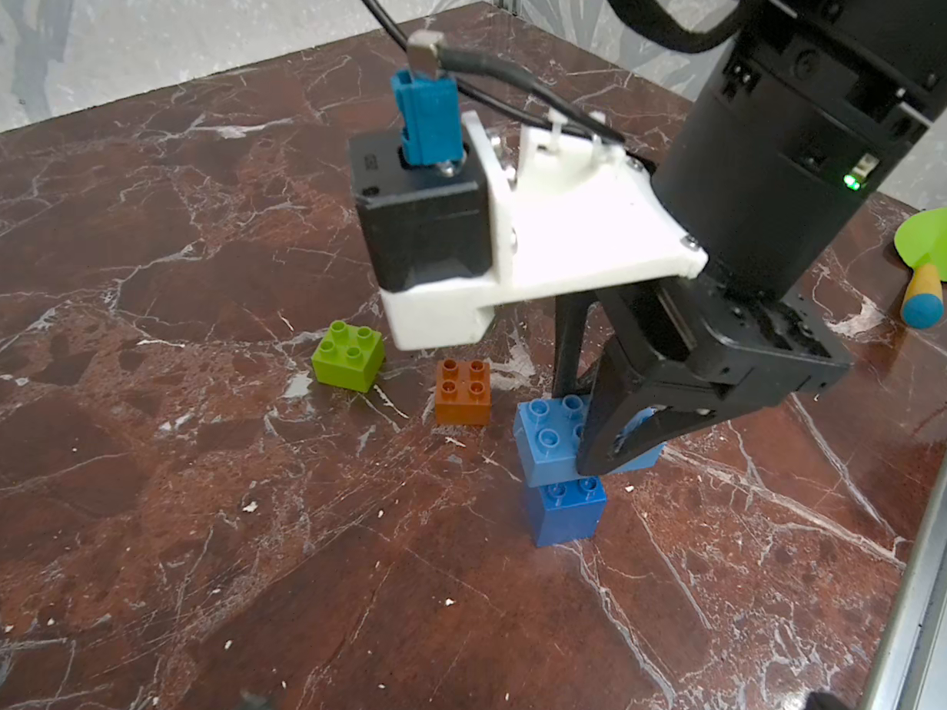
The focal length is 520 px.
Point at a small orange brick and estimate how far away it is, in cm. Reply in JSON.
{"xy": [461, 387], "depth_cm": 30.6}
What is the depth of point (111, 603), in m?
0.235
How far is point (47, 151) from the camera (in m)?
0.412
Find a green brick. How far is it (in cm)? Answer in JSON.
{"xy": [349, 356], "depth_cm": 30.2}
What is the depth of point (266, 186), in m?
0.423
